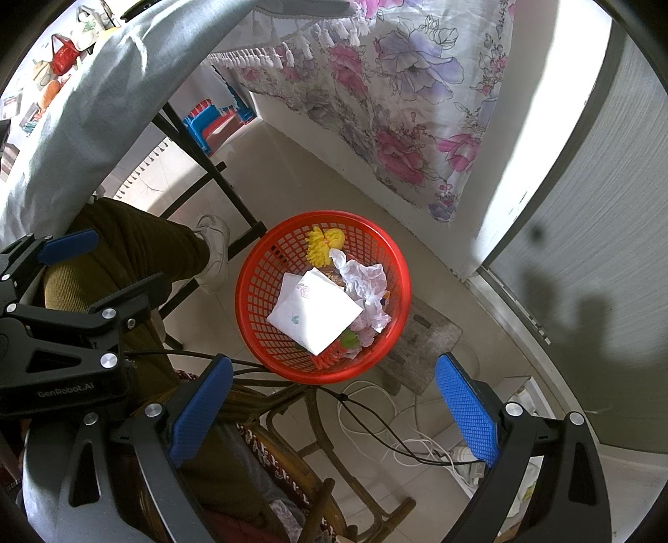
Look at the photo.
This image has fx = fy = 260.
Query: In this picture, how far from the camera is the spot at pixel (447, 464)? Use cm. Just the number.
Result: 41.8
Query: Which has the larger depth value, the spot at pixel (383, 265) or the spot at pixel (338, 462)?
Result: spot at pixel (338, 462)
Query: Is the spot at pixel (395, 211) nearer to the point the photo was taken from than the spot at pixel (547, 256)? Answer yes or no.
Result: No.
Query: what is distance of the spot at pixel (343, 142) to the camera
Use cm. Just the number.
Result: 63.0
